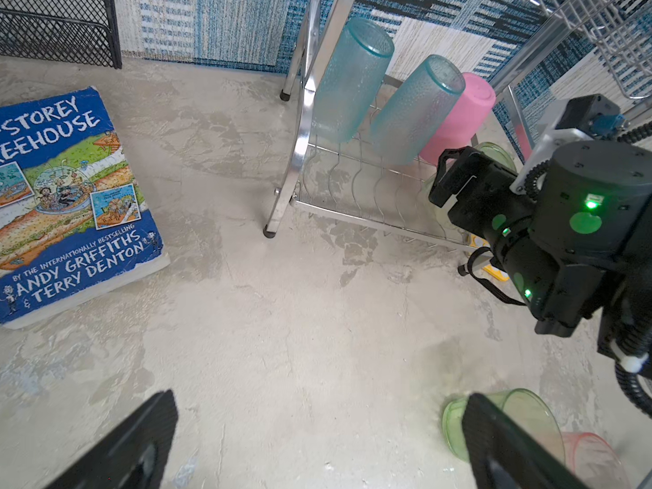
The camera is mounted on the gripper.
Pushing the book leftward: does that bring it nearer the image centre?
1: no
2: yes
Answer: 1
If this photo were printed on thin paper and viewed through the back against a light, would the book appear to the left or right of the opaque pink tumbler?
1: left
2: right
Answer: 2
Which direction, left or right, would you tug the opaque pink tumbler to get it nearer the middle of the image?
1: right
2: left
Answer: 2
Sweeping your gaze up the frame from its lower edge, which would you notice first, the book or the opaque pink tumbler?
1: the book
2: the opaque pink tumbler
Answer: 1
